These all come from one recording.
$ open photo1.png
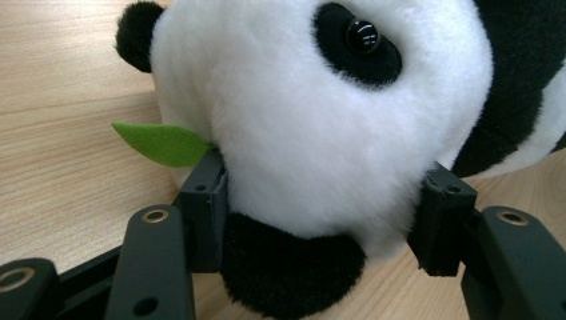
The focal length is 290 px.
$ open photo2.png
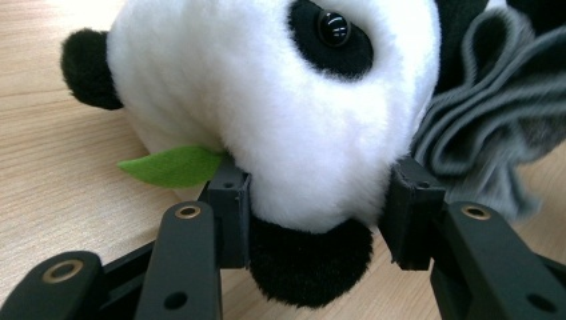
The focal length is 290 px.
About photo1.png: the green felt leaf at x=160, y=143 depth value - 9.8 cm.
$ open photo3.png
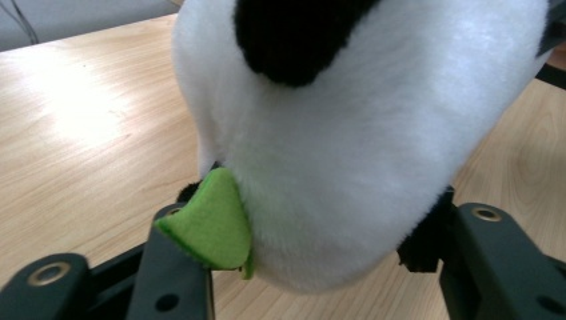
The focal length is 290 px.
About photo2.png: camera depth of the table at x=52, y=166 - 12.3 cm.
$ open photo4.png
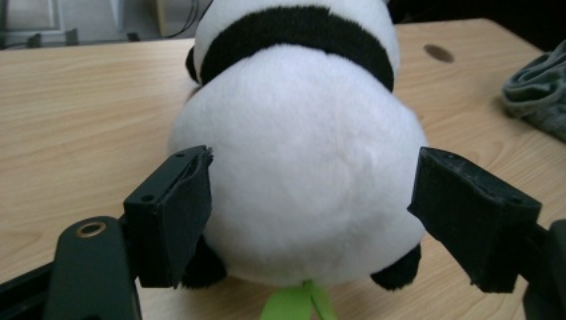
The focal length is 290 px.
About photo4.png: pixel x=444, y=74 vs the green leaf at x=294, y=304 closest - The green leaf at x=294, y=304.
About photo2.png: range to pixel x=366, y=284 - 15.4 cm.
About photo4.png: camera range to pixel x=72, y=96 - 23.5 cm.
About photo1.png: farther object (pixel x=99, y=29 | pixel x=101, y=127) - Pixel x=99, y=29.
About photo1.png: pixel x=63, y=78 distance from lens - 14.0 cm.
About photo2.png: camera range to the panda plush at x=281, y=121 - 8.5 cm.
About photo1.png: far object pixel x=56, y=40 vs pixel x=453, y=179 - Pixel x=56, y=40.
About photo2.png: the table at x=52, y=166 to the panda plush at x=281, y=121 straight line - 10.6 cm.
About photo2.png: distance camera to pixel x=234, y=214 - 7.5 cm.
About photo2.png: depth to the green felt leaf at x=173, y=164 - 10.0 cm.
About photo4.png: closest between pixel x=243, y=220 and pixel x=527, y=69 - Pixel x=243, y=220.
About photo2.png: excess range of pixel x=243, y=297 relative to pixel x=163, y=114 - 3.1 cm.
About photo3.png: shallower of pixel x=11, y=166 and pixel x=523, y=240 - Pixel x=523, y=240.
